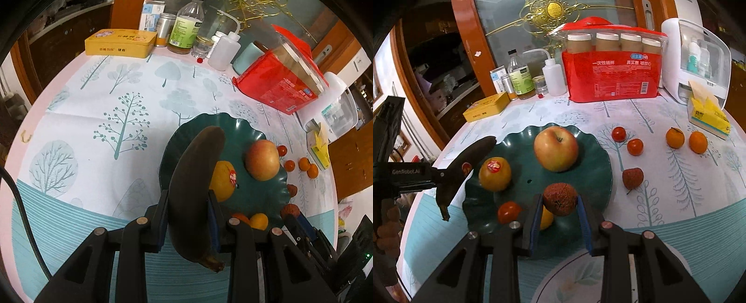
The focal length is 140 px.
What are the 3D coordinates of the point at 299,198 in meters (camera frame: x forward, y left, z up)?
(0.265, -0.287, -0.102)

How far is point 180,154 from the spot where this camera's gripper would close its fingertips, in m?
0.068

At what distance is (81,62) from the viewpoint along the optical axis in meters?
0.223

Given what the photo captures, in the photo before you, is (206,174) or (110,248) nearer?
(110,248)

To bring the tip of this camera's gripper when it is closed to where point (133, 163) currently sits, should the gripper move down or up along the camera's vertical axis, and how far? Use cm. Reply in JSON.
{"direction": "up", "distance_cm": 2.8}

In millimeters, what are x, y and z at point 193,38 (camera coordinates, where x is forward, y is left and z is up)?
(293, -23, 331)

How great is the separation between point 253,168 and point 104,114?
247 millimetres

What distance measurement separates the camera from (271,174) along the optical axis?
0.189m

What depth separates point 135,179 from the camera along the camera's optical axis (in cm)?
17.3

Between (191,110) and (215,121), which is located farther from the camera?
(191,110)

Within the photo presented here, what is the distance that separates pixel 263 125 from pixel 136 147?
0.298m

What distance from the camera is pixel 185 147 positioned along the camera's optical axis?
0.193 metres

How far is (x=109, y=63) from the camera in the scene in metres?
0.242

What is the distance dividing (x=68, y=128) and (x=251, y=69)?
401 millimetres

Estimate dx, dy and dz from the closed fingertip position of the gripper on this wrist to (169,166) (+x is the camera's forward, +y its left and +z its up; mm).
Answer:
(41, 19, 25)

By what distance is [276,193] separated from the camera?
0.225 metres

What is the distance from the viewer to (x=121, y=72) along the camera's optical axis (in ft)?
0.784

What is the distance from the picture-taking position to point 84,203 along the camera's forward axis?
0.139 metres

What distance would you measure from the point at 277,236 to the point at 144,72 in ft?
1.088

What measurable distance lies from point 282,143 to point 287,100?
14.3 cm

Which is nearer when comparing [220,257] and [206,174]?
[206,174]

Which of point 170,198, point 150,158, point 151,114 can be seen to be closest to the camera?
point 170,198

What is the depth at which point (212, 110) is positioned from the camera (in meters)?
0.269

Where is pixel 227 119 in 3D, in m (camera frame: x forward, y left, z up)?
(0.235, -0.073, 0.067)

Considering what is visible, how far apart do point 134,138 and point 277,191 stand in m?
0.266

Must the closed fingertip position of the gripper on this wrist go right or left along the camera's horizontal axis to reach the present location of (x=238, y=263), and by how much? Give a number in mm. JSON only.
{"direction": "right", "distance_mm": 24}

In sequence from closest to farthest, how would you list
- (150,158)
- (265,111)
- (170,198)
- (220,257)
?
(170,198), (220,257), (150,158), (265,111)
